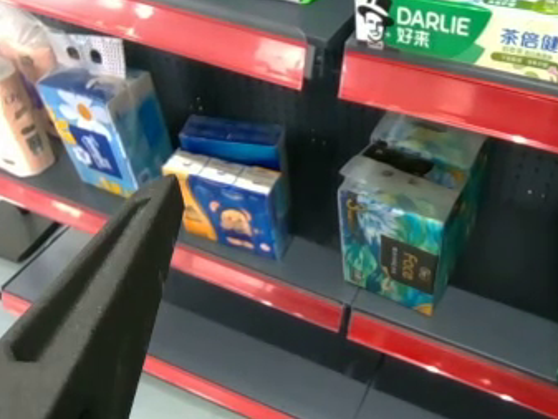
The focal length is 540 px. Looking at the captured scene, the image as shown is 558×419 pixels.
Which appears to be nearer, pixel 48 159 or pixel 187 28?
pixel 187 28

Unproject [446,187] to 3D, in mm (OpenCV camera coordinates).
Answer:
(178, -22, 565)

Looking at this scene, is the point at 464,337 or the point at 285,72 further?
the point at 464,337

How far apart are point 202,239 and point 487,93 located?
46.7 cm

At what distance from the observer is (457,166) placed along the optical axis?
22.96 inches

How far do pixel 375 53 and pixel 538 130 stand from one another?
136mm

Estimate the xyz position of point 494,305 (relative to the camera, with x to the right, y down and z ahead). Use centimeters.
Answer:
(27.2, 12.2, 65.9)

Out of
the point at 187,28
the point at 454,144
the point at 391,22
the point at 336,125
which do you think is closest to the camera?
the point at 391,22

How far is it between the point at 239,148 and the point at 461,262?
328 millimetres

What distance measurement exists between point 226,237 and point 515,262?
0.390 metres

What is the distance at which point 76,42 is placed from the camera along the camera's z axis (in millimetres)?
729

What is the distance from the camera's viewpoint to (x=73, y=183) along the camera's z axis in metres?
0.854

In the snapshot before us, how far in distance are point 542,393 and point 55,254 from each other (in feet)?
3.034

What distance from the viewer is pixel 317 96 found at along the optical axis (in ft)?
2.646

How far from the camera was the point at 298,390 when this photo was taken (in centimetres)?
91.6

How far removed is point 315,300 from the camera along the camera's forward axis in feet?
2.256

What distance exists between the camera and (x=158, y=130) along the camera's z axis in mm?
795

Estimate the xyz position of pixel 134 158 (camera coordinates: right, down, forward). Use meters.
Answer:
(-0.189, -0.067, 0.763)

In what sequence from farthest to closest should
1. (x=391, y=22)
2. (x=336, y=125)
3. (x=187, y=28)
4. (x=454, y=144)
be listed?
(x=336, y=125)
(x=454, y=144)
(x=187, y=28)
(x=391, y=22)

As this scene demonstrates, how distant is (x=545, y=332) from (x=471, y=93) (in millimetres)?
382

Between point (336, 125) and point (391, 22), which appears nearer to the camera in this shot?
point (391, 22)

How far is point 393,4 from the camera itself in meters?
0.394

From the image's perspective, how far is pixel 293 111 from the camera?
837 millimetres
